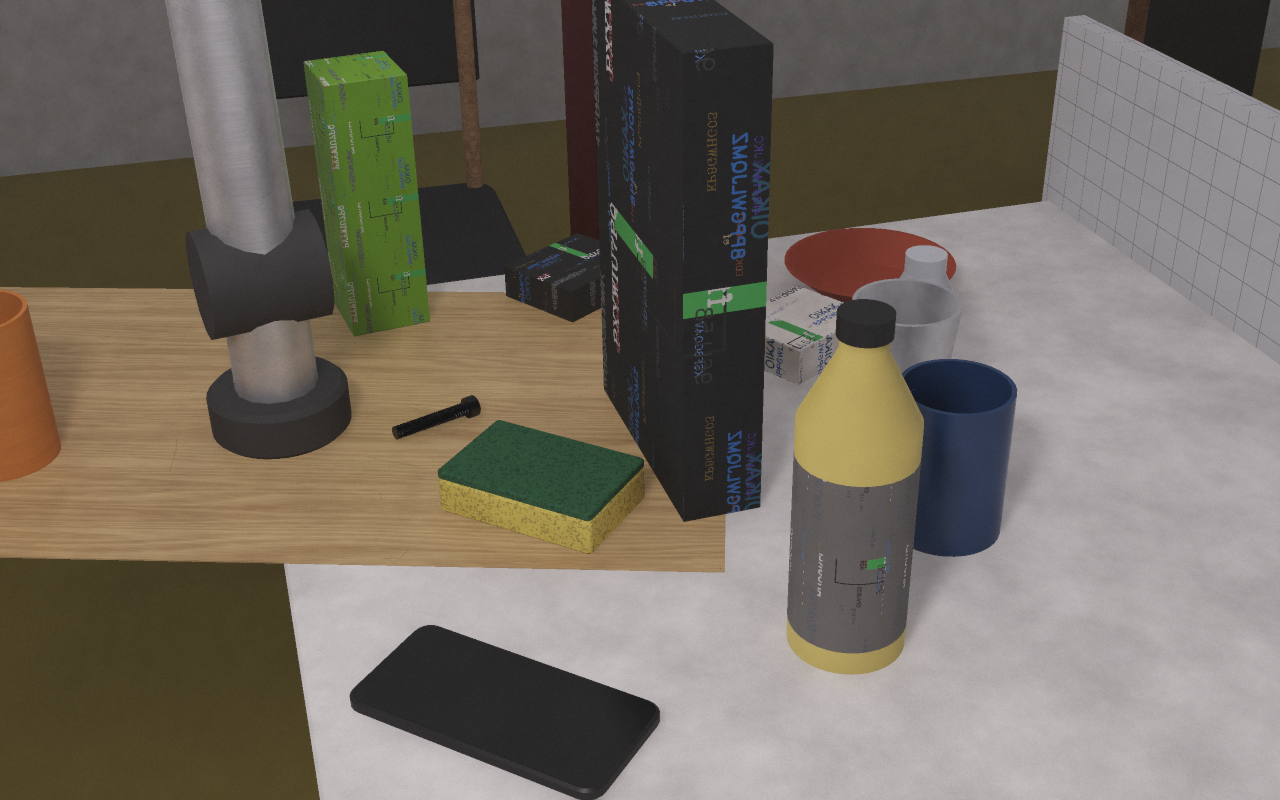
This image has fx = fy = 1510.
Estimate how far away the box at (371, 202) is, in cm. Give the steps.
Real size ≈ 21.5 cm
Edges: (353, 55), (388, 329)
Apparent size = √((388 − 353)² + (329 − 55)²) = 276 px
Distance = focal length × real size ÷ apparent size = 1510 × 21.5 ÷ 276 = 117.6 cm
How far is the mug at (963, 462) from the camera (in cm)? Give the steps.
Real size ≈ 12.1 cm
Edges: (957, 359), (970, 554)
Apparent size = √((970 − 957)² + (554 − 359)²) = 195 px
Distance = focal length × real size ÷ apparent size = 1510 × 12.1 ÷ 195 = 93.7 cm
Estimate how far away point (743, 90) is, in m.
0.841
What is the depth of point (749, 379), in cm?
93.4
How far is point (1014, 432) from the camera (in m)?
1.064
